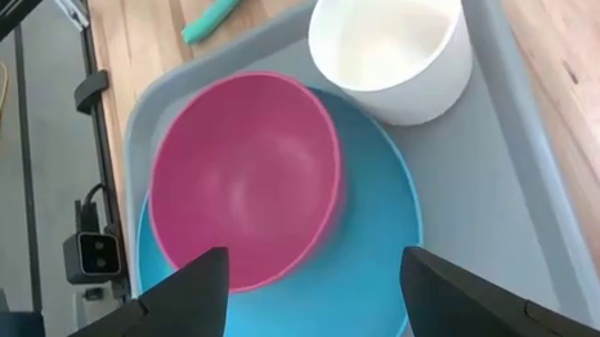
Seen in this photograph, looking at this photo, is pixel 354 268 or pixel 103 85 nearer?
pixel 354 268

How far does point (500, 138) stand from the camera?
0.28 m

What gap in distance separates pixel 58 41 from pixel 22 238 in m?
1.03

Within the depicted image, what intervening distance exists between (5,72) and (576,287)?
2883 millimetres

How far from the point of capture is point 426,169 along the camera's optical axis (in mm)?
303

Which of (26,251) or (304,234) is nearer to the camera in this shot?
(304,234)

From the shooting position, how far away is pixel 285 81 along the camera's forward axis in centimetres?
28.0

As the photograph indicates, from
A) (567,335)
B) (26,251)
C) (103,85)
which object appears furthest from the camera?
(26,251)

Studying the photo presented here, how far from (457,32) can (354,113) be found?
0.312 feet

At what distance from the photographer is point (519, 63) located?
28.0cm

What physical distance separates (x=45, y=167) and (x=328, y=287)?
6.923 ft

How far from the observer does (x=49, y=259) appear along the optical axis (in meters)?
1.84

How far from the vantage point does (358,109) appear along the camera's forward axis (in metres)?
0.30

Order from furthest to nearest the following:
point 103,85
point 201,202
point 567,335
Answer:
point 103,85, point 201,202, point 567,335

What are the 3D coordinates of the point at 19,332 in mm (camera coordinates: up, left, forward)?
(-417, 714, 999)

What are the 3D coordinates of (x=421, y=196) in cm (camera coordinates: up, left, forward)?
(-2.0, -8.5, 30.1)

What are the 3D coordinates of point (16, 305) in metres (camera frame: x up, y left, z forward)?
(-0.660, 1.370, 1.897)

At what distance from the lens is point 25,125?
214.9 cm

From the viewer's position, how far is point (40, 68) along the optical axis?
2178 mm

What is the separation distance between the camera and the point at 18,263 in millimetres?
1949

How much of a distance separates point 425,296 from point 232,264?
0.729ft

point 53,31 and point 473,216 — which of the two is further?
point 53,31

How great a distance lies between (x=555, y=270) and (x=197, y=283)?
0.25m
